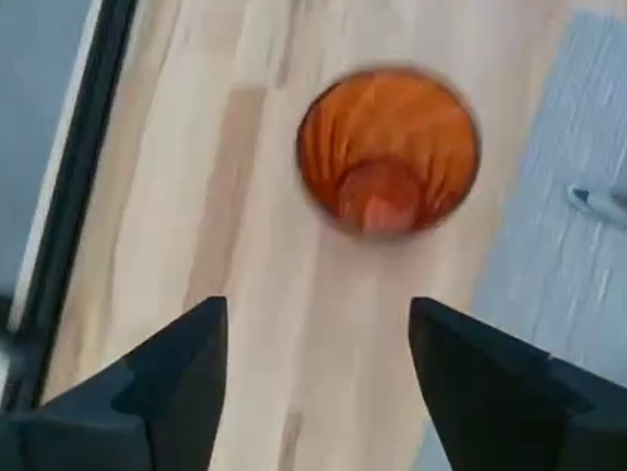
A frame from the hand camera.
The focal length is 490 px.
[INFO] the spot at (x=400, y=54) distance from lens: 14.8 in.
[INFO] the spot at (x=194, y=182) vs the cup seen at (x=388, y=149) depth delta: 5.3 in.
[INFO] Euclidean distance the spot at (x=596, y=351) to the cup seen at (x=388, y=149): 8.0 in.
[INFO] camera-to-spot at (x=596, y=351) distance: 12.7 in.
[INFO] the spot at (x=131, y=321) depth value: 14.1 in.
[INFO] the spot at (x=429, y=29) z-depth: 14.8 in.
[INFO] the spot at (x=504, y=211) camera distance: 13.6 in.
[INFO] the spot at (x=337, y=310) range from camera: 13.6 in.
